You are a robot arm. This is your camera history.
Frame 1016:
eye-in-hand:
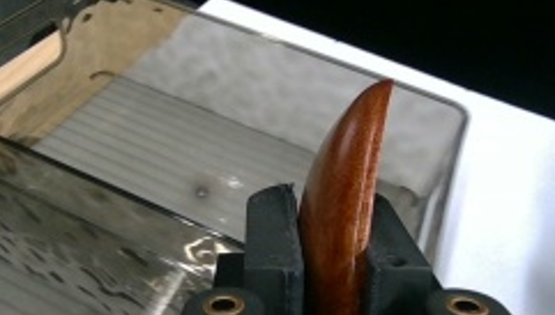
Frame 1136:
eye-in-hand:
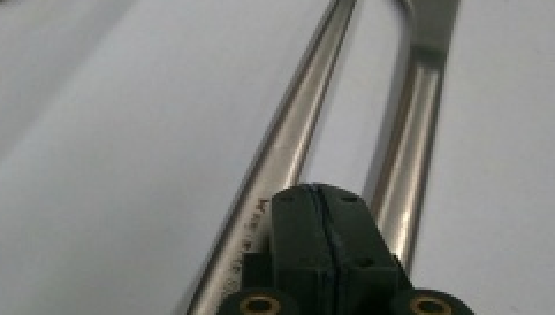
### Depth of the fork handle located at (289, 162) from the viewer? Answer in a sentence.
The depth is 0.128 m.

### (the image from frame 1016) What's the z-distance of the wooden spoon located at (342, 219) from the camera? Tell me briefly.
0.083 m.

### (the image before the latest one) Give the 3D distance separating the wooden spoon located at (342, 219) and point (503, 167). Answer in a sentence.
The distance is about 0.335 m.

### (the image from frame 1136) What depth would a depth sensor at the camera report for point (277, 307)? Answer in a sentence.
It's about 0.068 m away.

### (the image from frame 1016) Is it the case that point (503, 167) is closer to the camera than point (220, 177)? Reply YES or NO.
NO

